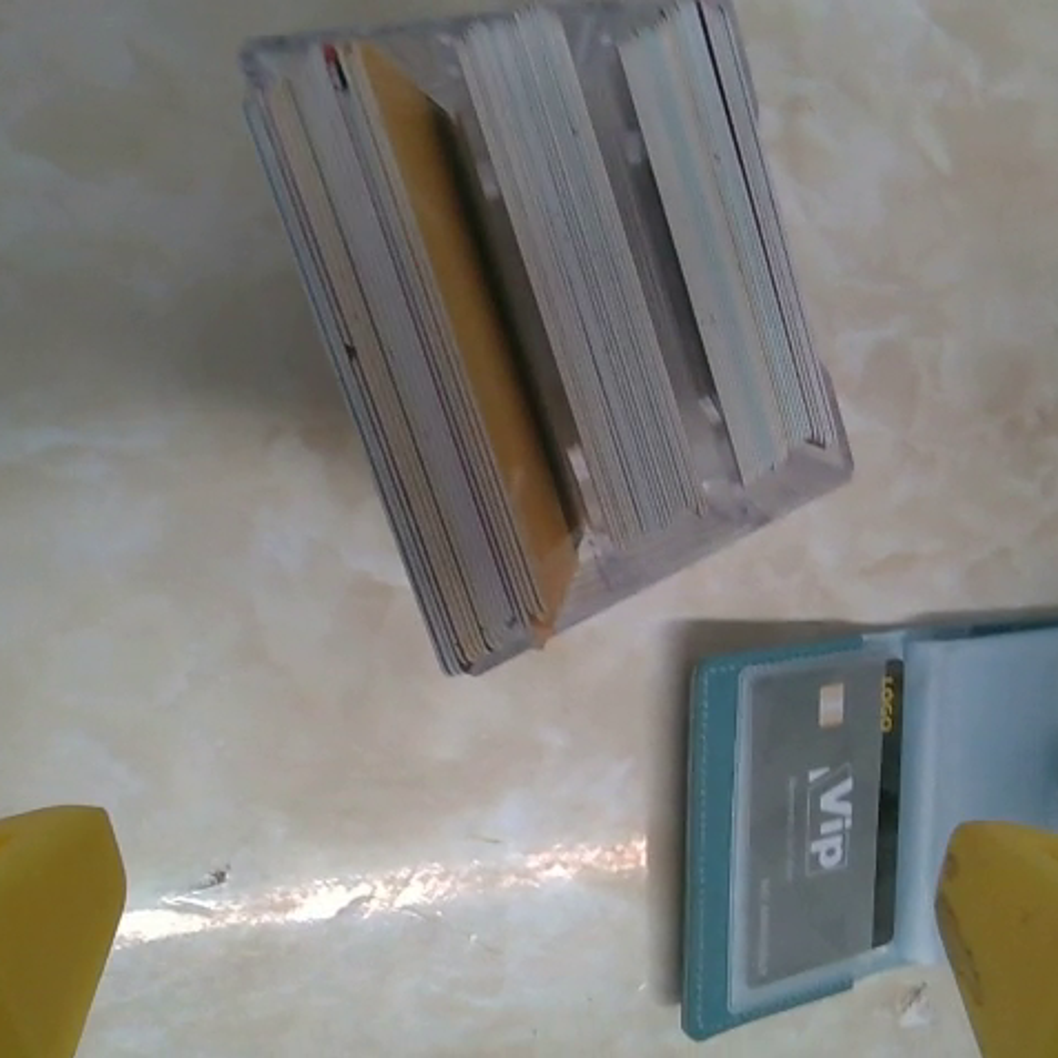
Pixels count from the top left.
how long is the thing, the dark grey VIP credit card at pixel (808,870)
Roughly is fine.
about 9 cm
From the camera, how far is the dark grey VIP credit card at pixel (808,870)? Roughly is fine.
about 24 cm
